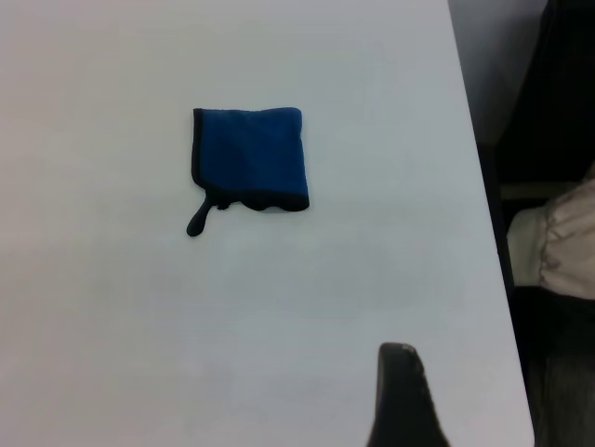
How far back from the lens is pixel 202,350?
18.7 in
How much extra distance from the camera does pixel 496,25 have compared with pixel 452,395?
18.9 in
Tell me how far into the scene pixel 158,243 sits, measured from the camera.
20.6 in
